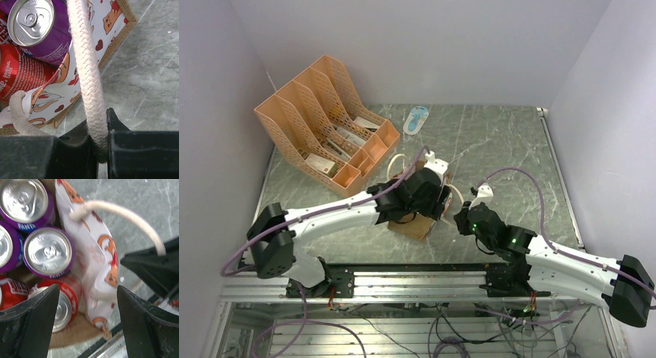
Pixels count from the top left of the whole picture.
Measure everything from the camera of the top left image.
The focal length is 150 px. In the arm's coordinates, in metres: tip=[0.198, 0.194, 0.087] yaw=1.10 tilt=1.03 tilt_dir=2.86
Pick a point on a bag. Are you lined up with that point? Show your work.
Bag: pixel (110, 21)
Where the gripper would land if it went straight down: (124, 109)
Offset right in the picture ≈ -0.006 m
Offset up in the picture ≈ 0.109 m
Picture right, in the arm's axes = (cos(yaw), sin(yaw)) = (cos(1.10), sin(1.10)) = (0.454, 0.891)
Picture up, in the arm's axes = (-sin(yaw), cos(yaw)) = (-0.891, 0.454)
Move = offset right × picture right + offset up × picture up = -0.006 × (0.454, 0.891) + 0.109 × (-0.891, 0.454) = (-0.100, 0.044) m
New position = tip + move = (0.198, 0.194) + (-0.100, 0.044) = (0.098, 0.238) m
Distance to move = √((-0.100)² + 0.044²) = 0.109 m
Lined up (within 0.02 m)? 0.109 ≥ 0.02, so no
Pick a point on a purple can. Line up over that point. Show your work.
Purple can: pixel (34, 23)
Where the gripper would land if it went straight down: (124, 109)
Offset right in the picture ≈ -0.059 m
Offset up in the picture ≈ 0.078 m
Picture right, in the arm's axes = (cos(yaw), sin(yaw)) = (cos(1.10), sin(1.10)) = (0.454, 0.891)
Picture up, in the arm's axes = (-sin(yaw), cos(yaw)) = (-0.891, 0.454)
Move = offset right × picture right + offset up × picture up = -0.059 × (0.454, 0.891) + 0.078 × (-0.891, 0.454) = (-0.096, -0.017) m
New position = tip + move = (0.198, 0.194) + (-0.096, -0.017) = (0.102, 0.177) m
Distance to move = √((-0.096)² + (-0.017)²) = 0.097 m
Already lined up (within 0.02 m)? 0.097 ≥ 0.02, so no
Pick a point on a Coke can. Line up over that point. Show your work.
Coke can: pixel (17, 74)
Where the gripper would land if it went straight down: (124, 109)
Offset right in the picture ≈ -0.082 m
Offset up in the picture ≈ 0.033 m
Picture right, in the arm's axes = (cos(yaw), sin(yaw)) = (cos(1.10), sin(1.10)) = (0.454, 0.891)
Picture up, in the arm's axes = (-sin(yaw), cos(yaw)) = (-0.891, 0.454)
Move = offset right × picture right + offset up × picture up = -0.082 × (0.454, 0.891) + 0.033 × (-0.891, 0.454) = (-0.067, -0.058) m
New position = tip + move = (0.198, 0.194) + (-0.067, -0.058) = (0.131, 0.136) m
Distance to move = √((-0.067)² + (-0.058)²) = 0.089 m
Already lined up (within 0.02 m)? 0.089 ≥ 0.02, so no
